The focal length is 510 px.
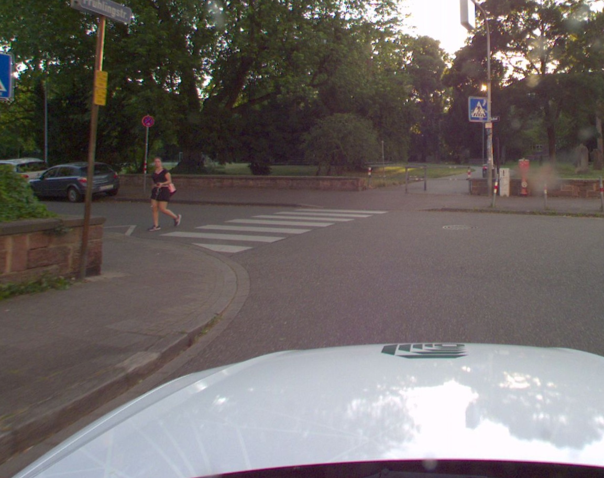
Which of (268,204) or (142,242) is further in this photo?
(268,204)

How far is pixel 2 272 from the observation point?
626 cm

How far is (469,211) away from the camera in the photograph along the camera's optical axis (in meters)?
12.9

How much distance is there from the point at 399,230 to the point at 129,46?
57.3 ft

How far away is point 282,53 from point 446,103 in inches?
1866

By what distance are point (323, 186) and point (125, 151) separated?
19.2 meters

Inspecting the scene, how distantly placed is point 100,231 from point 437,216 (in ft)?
24.5

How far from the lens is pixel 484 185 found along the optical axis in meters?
16.9

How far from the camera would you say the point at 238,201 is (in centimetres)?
1864

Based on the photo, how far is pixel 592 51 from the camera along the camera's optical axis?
91.8 ft

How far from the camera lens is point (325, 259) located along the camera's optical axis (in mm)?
7779

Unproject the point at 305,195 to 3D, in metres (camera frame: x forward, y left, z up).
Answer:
(18.63, -0.23, 1.53)

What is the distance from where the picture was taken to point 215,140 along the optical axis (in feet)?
77.2

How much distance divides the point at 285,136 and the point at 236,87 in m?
5.08

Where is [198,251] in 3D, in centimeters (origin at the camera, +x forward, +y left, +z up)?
(927, 162, -15)

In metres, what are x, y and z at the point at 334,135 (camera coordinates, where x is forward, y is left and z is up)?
(20.82, -1.38, 4.16)

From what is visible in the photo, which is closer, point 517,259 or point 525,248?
point 517,259

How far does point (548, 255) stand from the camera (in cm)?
685

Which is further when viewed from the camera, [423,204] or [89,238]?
[423,204]

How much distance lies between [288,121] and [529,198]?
41.0 ft

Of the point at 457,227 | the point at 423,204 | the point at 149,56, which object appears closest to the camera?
the point at 457,227

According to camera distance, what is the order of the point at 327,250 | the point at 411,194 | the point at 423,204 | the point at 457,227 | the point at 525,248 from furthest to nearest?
1. the point at 411,194
2. the point at 423,204
3. the point at 457,227
4. the point at 327,250
5. the point at 525,248

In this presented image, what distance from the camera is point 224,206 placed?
17.3 metres
